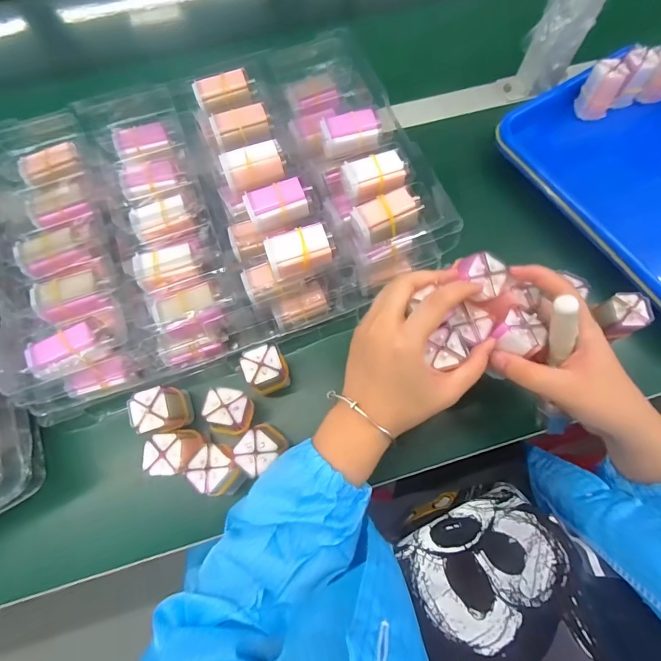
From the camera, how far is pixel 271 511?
0.980ft

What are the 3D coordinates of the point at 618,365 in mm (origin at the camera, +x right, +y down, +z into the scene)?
(215, 25, 294)

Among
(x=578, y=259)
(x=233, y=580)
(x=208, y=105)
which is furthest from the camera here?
(x=578, y=259)

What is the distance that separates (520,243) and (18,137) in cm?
59.4

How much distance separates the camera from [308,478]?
30.1 centimetres

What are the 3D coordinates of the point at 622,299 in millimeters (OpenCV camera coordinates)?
(278, -31, 370)

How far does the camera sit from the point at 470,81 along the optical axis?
640 millimetres

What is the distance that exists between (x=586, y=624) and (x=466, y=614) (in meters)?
0.062

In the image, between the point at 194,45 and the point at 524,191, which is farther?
the point at 194,45

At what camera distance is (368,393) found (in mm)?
306

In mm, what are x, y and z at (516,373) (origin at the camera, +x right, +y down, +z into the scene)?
(143, 31, 305)

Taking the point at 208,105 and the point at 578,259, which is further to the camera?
the point at 578,259

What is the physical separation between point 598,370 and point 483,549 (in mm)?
150

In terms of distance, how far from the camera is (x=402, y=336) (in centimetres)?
27.9

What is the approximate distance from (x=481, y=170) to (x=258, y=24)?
93.15 inches

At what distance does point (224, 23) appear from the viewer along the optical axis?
218.2 centimetres

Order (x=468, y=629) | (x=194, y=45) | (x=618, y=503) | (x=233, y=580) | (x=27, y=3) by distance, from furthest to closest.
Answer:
(x=194, y=45), (x=27, y=3), (x=233, y=580), (x=618, y=503), (x=468, y=629)

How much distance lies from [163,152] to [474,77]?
51.9cm

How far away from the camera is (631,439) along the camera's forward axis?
0.285 meters

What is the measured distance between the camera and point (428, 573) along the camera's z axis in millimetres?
258

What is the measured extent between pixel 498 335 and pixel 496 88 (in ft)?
1.315

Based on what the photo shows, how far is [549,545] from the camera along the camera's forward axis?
0.771 ft

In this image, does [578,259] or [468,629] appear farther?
[578,259]
